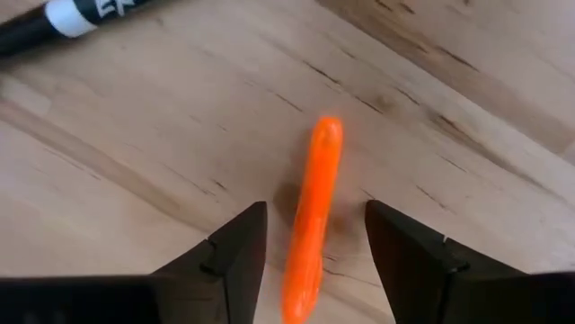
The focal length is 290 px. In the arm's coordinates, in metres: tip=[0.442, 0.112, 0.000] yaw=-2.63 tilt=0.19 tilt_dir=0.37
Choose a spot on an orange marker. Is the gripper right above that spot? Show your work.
Orange marker: pixel (313, 216)
Going straight down, the gripper lands at: (320, 211)
Offset right in the image: about -0.002 m
Offset up in the image: about 0.001 m
Image right, in the arm's axes = (cos(yaw), sin(yaw)) = (cos(-2.63), sin(-2.63)) = (-0.872, -0.490)
Image up, in the arm's axes = (-sin(yaw), cos(yaw)) = (0.490, -0.872)
Move = offset right * image right + offset up * image up = -0.002 * (-0.872, -0.490) + 0.001 * (0.490, -0.872) = (0.002, 0.000) m
Target = tip + move = (0.442, 0.112) + (0.002, 0.000) = (0.444, 0.112) m
Distance to move = sqrt(0.002^2 + 0.000^2) = 0.002 m
Lined up (within 0.02 m)? 0.002 < 0.02, so yes
